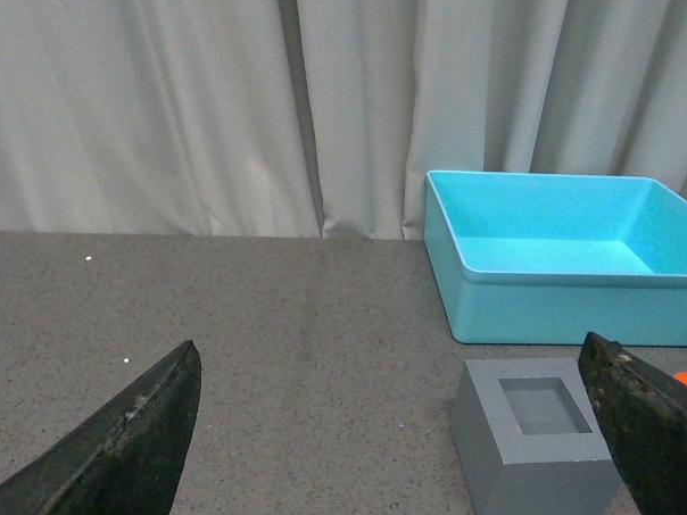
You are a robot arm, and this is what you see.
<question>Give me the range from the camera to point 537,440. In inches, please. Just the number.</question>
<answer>11.7</answer>
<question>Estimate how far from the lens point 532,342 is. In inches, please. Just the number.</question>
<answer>19.1</answer>
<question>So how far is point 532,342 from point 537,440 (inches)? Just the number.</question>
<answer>8.0</answer>
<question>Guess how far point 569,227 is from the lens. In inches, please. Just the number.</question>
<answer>26.4</answer>
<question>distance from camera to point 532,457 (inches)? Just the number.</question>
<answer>11.3</answer>
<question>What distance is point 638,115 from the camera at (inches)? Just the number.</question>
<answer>24.9</answer>
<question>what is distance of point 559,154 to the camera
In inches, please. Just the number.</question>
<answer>25.3</answer>
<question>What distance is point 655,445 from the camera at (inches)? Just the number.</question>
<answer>3.1</answer>
